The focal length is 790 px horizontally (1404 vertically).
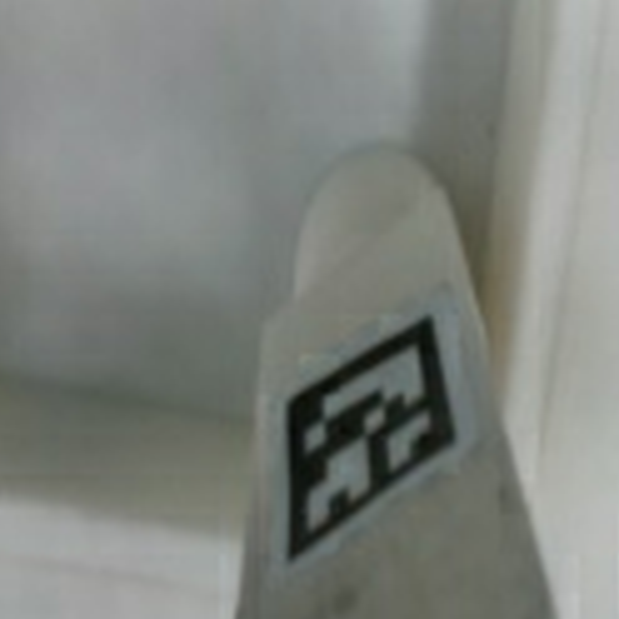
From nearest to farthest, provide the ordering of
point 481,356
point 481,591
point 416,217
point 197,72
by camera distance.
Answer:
point 481,591 < point 481,356 < point 416,217 < point 197,72

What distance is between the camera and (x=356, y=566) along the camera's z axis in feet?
0.267

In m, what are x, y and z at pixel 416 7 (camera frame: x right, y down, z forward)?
(0.019, -0.030, 0.143)

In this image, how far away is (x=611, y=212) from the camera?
0.121 m

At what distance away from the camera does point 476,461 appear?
0.271ft

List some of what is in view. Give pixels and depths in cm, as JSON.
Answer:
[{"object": "leg", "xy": [381, 586], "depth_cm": 7.8}]

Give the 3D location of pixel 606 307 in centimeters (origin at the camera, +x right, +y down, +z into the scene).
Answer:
(4.7, 0.0, 12.4)

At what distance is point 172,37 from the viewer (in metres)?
0.144

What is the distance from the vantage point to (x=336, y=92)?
146mm

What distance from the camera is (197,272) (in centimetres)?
15.4

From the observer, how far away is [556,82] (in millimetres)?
120

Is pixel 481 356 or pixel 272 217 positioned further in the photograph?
pixel 272 217

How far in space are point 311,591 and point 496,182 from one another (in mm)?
77

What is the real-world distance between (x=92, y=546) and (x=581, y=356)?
8.5cm

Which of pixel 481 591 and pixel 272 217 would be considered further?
pixel 272 217

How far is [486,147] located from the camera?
0.148 meters

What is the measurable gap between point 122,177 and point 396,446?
0.256 feet
